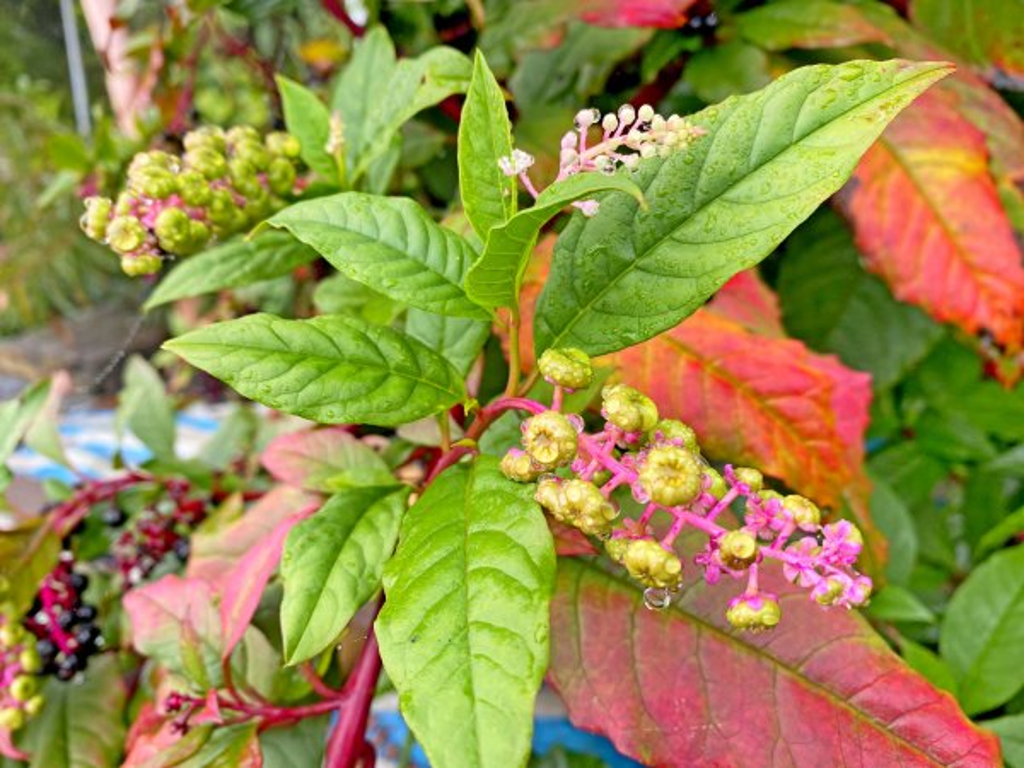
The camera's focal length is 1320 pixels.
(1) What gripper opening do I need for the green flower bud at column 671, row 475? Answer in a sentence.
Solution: To grasp the green flower bud at column 671, row 475, the gripper must open about 1.1 cm.
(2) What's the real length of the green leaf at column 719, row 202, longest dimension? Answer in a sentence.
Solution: The true length of the green leaf at column 719, row 202, not its pixel size, is 10.0 cm.
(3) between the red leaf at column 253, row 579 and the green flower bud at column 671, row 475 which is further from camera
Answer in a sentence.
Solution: Comparing how far the red leaf at column 253, row 579 and the green flower bud at column 671, row 475 are from the camera, the farther is the red leaf.
